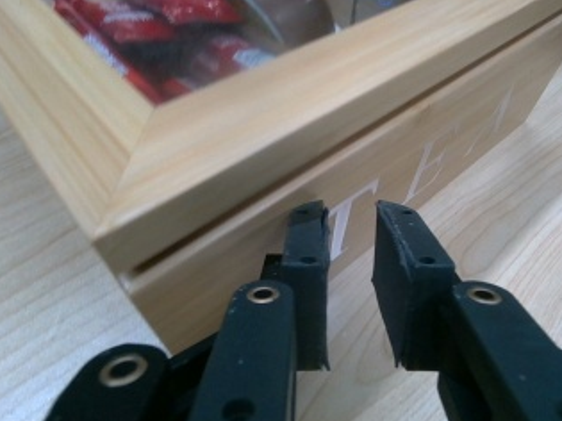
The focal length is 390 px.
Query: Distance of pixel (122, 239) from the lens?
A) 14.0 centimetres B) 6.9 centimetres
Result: B
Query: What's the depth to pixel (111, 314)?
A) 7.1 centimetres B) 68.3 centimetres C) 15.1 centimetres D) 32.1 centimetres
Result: C
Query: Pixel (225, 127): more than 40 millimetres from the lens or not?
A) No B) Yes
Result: B
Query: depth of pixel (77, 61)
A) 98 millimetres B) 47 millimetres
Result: A
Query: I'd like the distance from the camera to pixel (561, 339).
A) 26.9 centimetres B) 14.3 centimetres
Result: B
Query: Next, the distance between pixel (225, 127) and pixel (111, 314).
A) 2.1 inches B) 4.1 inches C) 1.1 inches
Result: B
